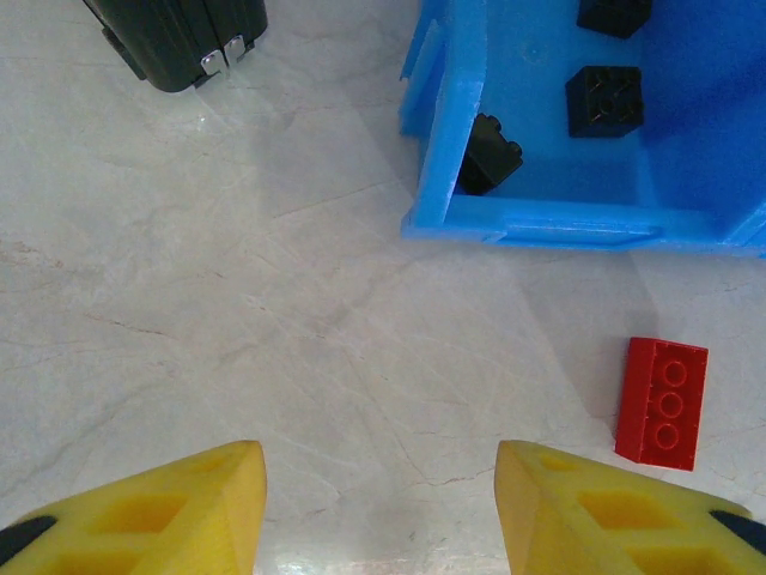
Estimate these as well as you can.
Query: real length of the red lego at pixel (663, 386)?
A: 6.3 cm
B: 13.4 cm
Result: A
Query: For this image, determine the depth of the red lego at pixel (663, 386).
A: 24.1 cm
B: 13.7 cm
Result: A
